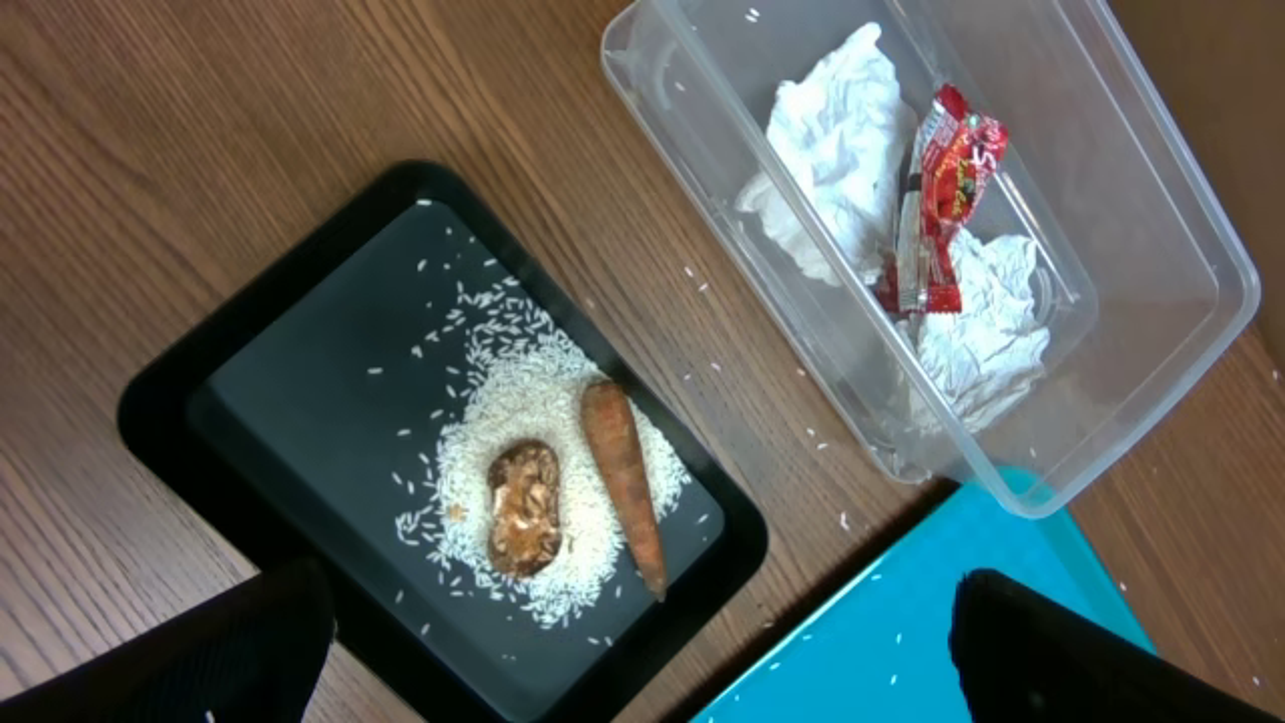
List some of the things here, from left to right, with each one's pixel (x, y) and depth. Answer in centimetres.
1. black tray: [282, 418]; 32.1 cm
2. brown walnut: [525, 537]; 33.0 cm
3. orange carrot: [609, 426]; 32.9 cm
4. crumpled white tissue: [844, 133]; 35.7 cm
5. turquoise cutting board: [878, 649]; 39.5 cm
6. red candy wrapper: [956, 151]; 37.1 cm
7. crumpled white tissue: [982, 358]; 39.0 cm
8. clear plastic container: [1143, 280]; 37.1 cm

